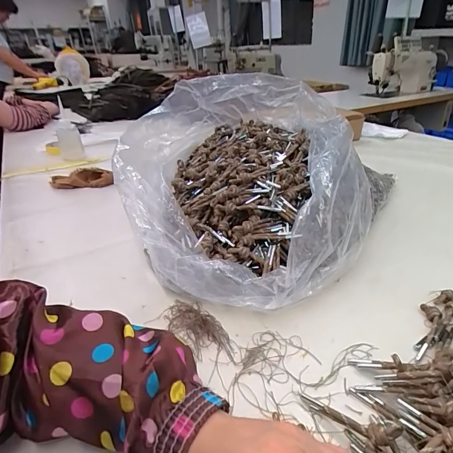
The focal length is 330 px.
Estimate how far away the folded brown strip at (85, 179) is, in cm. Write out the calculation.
Opposite edges: (50, 179), (113, 177)
Actual size ≈ 15.3 cm
Size in pixels = √((113 - 50)² + (179 - 177)²) = 63 px
Depth = focal length · actual size / size in pixels = 330 · 15.3 / 63 = 80.1 cm
